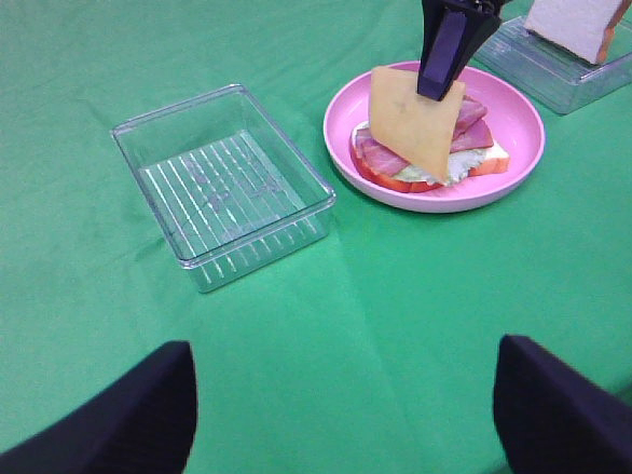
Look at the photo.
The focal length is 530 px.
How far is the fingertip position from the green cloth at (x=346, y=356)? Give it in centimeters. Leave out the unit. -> 27.9
